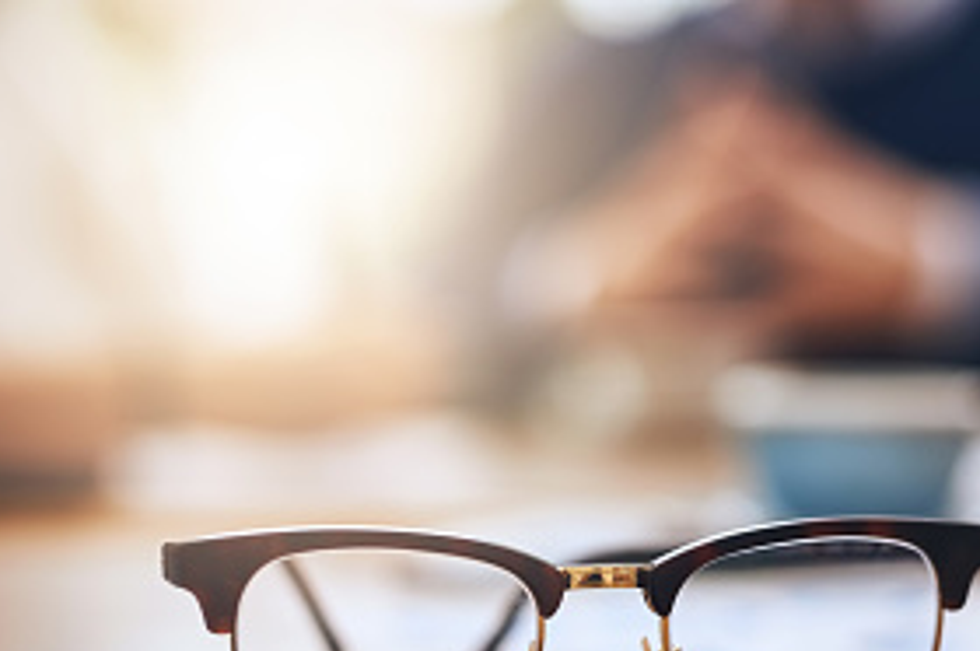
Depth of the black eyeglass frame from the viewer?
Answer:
The black eyeglass frame sits about 41.6 centimeters away.
